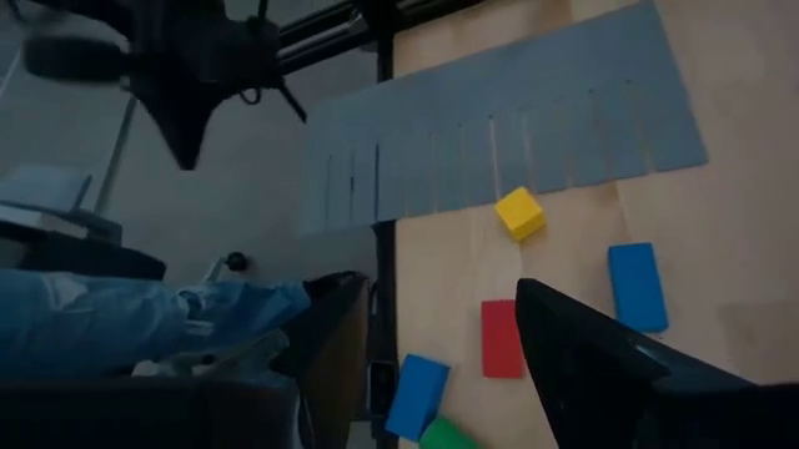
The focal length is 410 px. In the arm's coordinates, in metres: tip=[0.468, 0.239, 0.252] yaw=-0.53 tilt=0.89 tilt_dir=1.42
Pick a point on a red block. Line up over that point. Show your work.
Red block: pixel (503, 361)
Going straight down, the gripper lands at: (546, 375)
Gap right in the picture ≈ -0.029 m
Gap up in the picture ≈ 0.010 m
Picture right, in the arm's axes = (cos(yaw), sin(yaw)) = (cos(-0.53), sin(-0.53)) = (0.863, -0.506)
Picture up, in the arm's axes = (-sin(yaw), cos(yaw)) = (0.506, 0.863)
Move = gap right * picture right + gap up * picture up = -0.029 * (0.863, -0.506) + 0.010 * (0.506, 0.863) = (-0.020, 0.023) m
New position = tip + move = (0.468, 0.239) + (-0.020, 0.023) = (0.448, 0.262) m
Distance to move = sqrt((-0.020)^2 + 0.023^2) = 0.030 m
Lined up already (within 0.02 m)? 0.030 >= 0.02, so no
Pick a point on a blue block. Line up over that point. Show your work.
Blue block: pixel (422, 374)
Going straight down, the gripper lands at: (546, 375)
Gap right in the picture ≈ -0.091 m
Gap up in the picture ≈ 0.001 m
Picture right, in the arm's axes = (cos(yaw), sin(yaw)) = (cos(-0.53), sin(-0.53)) = (0.863, -0.506)
Picture up, in the arm's axes = (-sin(yaw), cos(yaw)) = (0.506, 0.863)
Move = gap right * picture right + gap up * picture up = -0.091 * (0.863, -0.506) + 0.001 * (0.506, 0.863) = (-0.078, 0.047) m
New position = tip + move = (0.468, 0.239) + (-0.078, 0.047) = (0.390, 0.286) m
Distance to move = sqrt((-0.078)^2 + 0.047^2) = 0.091 m
Lined up already (within 0.02 m)? 0.091 >= 0.02, so no
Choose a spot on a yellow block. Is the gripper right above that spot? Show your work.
Yellow block: pixel (519, 211)
Going straight down, the gripper lands at: (546, 375)
Gap right in the picture ≈ 0.000 m
Gap up in the picture ≈ 0.125 m
Picture right, in the arm's axes = (cos(yaw), sin(yaw)) = (cos(-0.53), sin(-0.53)) = (0.863, -0.506)
Picture up, in the arm's axes = (-sin(yaw), cos(yaw)) = (0.506, 0.863)
Move = gap right * picture right + gap up * picture up = 0.000 * (0.863, -0.506) + 0.125 * (0.506, 0.863) = (0.063, 0.108) m
New position = tip + move = (0.468, 0.239) + (0.063, 0.108) = (0.531, 0.347) m
Distance to move = sqrt(0.063^2 + 0.108^2) = 0.125 m
Lined up (within 0.02 m)? 0.125 >= 0.02, so no
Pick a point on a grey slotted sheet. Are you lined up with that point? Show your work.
Grey slotted sheet: pixel (551, 114)
Going straight down, the gripper lands at: (546, 375)
Gap right in the picture ≈ 0.038 m
Gap up in the picture ≈ 0.232 m
Picture right, in the arm's axes = (cos(yaw), sin(yaw)) = (cos(-0.53), sin(-0.53)) = (0.863, -0.506)
Picture up, in the arm's axes = (-sin(yaw), cos(yaw)) = (0.506, 0.863)
Move = gap right * picture right + gap up * picture up = 0.038 * (0.863, -0.506) + 0.232 * (0.506, 0.863) = (0.150, 0.181) m
New position = tip + move = (0.468, 0.239) + (0.150, 0.181) = (0.618, 0.420) m
Distance to move = sqrt(0.150^2 + 0.181^2) = 0.235 m
Lined up (within 0.02 m)? 0.235 >= 0.02, so no
